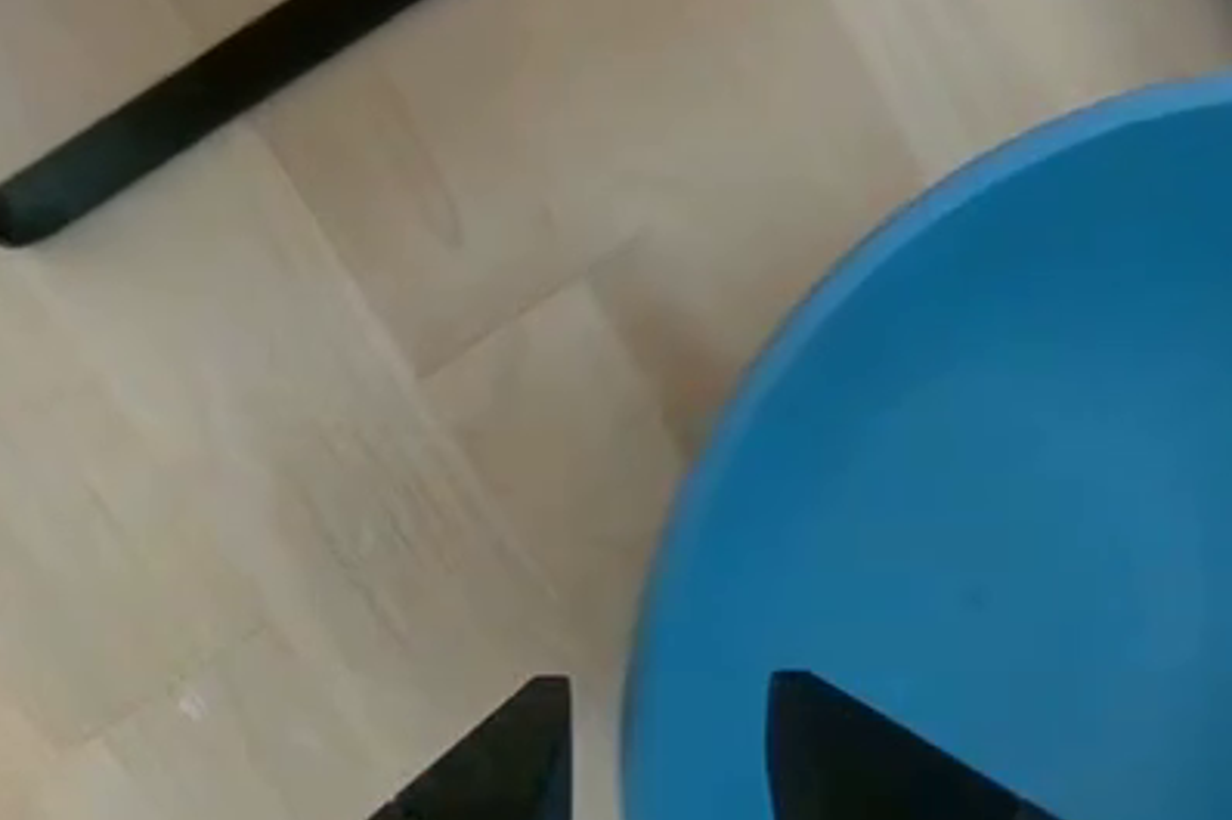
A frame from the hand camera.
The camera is 18.0 cm above the floor.
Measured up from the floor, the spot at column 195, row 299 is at 0.0 cm.
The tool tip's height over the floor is 7.7 cm.
